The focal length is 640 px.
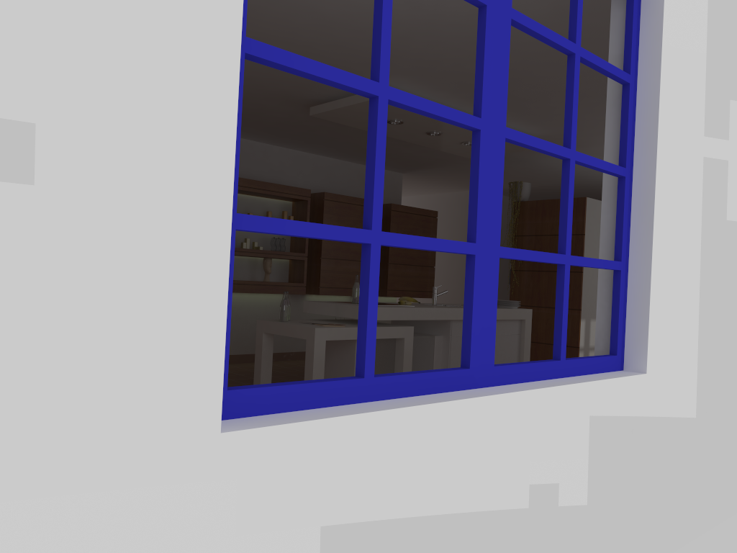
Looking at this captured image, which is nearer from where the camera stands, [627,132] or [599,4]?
[627,132]

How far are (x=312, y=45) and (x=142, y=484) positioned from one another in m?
3.62

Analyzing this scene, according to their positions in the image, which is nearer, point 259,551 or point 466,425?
point 259,551

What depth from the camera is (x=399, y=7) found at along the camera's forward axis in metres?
3.51

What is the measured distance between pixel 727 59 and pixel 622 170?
3.07 feet

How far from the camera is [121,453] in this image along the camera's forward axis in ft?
3.26

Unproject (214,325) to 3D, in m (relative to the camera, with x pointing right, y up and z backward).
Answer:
(-0.27, -0.08, -1.10)

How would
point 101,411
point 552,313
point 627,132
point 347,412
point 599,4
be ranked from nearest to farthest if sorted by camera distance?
point 101,411 → point 347,412 → point 627,132 → point 599,4 → point 552,313

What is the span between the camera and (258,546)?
46.2 inches

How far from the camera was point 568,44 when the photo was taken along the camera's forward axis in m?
2.01

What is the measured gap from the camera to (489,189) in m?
1.75

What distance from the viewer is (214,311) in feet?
3.60

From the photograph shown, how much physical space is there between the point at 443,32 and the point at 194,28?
3049mm

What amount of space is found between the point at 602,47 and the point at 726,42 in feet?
4.24

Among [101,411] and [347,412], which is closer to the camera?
[101,411]

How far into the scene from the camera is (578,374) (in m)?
2.11

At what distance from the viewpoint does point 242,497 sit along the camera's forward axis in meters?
1.14

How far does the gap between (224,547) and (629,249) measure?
71.0 inches

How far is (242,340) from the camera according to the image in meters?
7.15

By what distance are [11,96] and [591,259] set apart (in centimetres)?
179

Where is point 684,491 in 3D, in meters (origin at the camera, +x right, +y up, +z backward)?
(1.26, -0.85, -2.53)

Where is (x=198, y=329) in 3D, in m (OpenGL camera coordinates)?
(-0.29, -0.09, -1.08)

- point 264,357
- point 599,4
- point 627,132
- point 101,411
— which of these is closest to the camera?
point 101,411
